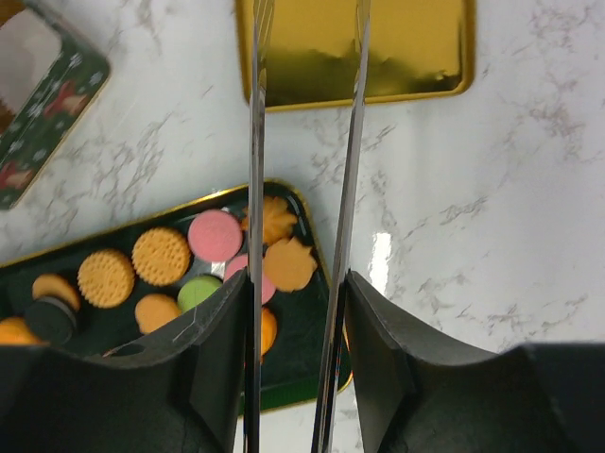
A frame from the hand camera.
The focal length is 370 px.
I need to know if point (421, 229) is closer than 70 cm to the camera. Return a boolean.
Answer:
True
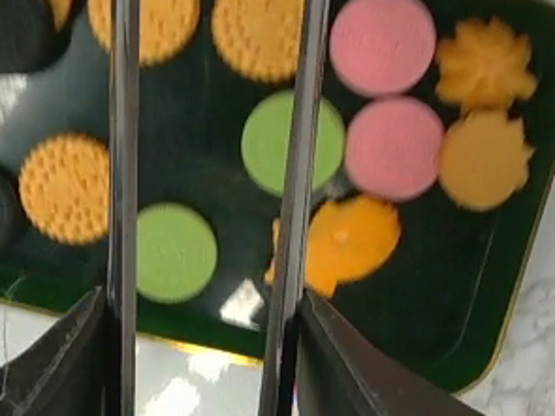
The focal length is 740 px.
I need to know if point (529, 351) is closer than 30 cm to the camera. Return a boolean.
Answer:
False
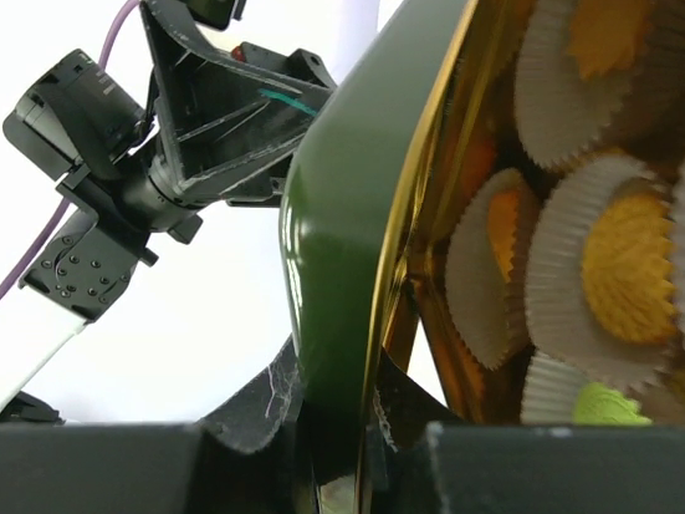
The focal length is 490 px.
I need to know if point (77, 149) is closer than 40 cm to the camera. Return a boolean.
Answer:
True
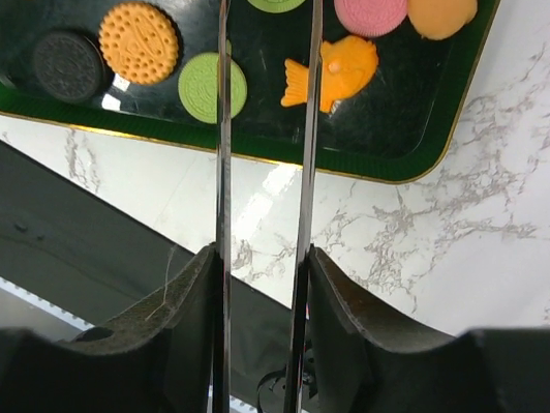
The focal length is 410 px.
I need to know if point (201, 188) is closer than 60 cm to the camera. Return a boolean.
Answer:
True
